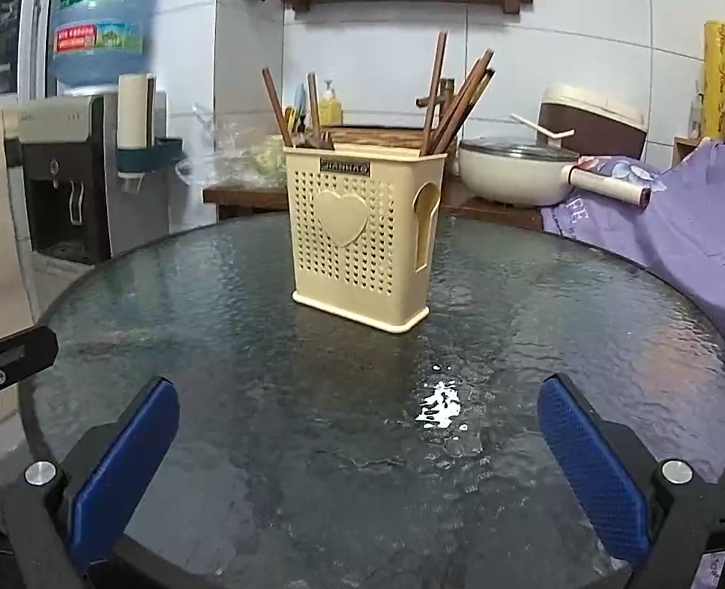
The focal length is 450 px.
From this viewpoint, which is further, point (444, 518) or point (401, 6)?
point (401, 6)

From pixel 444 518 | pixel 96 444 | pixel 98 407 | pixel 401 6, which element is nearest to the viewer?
pixel 96 444

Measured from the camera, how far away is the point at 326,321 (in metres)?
0.43

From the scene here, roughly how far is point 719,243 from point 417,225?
678 mm

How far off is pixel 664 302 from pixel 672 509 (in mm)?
517

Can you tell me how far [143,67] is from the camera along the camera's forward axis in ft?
3.26

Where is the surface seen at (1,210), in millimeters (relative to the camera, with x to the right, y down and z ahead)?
(-961, -195, 893)

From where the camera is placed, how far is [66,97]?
816 mm

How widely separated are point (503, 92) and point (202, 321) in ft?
3.78

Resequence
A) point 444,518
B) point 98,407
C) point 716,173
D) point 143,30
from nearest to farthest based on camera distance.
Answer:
1. point 444,518
2. point 98,407
3. point 716,173
4. point 143,30

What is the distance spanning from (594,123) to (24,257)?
5.130ft

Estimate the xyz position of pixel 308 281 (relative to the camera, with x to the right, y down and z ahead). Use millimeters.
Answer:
(-54, -13, 447)

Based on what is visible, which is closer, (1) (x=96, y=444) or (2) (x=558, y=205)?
(1) (x=96, y=444)

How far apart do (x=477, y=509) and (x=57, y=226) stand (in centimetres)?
119.4

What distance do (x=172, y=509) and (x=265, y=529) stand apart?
0.172 feet

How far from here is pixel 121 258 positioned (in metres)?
0.57

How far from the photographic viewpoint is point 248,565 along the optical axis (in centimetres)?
18.2

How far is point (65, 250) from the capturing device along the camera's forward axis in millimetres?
994

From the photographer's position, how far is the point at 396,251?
0.38m

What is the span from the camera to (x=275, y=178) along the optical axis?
1060mm

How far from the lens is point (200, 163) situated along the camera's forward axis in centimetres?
104.7

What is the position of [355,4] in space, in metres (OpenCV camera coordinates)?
(-0.020, -0.902, 1.191)

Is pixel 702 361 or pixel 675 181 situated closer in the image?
pixel 702 361
